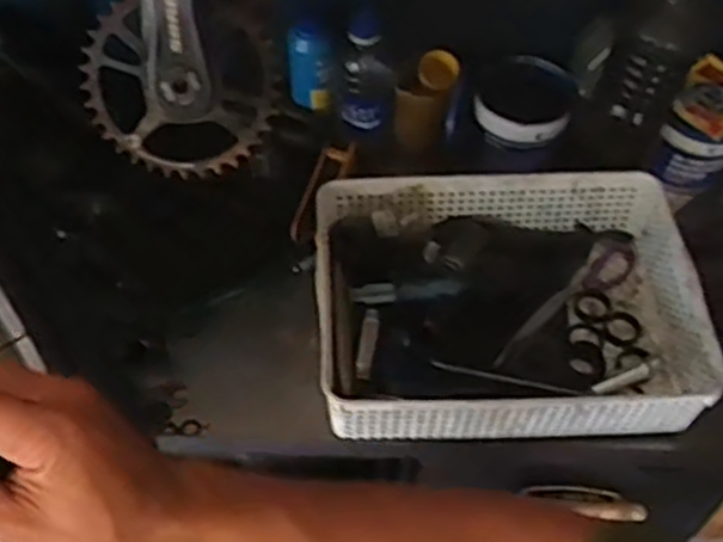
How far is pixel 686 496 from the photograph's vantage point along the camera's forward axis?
851mm

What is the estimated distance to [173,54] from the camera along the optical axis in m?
0.595

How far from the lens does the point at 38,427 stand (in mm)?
367

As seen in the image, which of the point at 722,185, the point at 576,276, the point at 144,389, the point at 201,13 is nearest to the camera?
the point at 201,13

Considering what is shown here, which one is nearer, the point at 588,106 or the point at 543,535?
the point at 543,535

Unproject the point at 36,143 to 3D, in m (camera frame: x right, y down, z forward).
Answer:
(-0.326, -0.128, 0.872)

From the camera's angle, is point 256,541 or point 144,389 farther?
point 144,389

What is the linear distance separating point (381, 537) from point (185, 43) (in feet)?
1.176

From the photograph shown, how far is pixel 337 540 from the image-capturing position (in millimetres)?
434

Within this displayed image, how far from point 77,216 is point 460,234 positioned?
1.183 feet

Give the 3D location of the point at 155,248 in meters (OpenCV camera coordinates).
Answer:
(-0.197, -0.021, 0.827)

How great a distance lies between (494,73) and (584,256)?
0.217 meters

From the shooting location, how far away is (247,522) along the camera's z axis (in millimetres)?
421

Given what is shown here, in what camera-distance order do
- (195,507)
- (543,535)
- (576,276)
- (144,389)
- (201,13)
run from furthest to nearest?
1. (576,276)
2. (144,389)
3. (201,13)
4. (543,535)
5. (195,507)

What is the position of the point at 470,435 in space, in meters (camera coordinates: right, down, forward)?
(0.090, 0.137, 0.706)

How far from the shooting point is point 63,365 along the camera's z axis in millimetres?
651

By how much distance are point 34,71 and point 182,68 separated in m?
0.350

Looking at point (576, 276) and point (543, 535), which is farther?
point (576, 276)

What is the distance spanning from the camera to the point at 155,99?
60.6 centimetres

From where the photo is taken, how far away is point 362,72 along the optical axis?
34.42 inches

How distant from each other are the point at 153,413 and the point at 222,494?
0.334 m

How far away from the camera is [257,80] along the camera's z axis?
24.62 inches

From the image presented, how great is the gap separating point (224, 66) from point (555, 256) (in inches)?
15.19
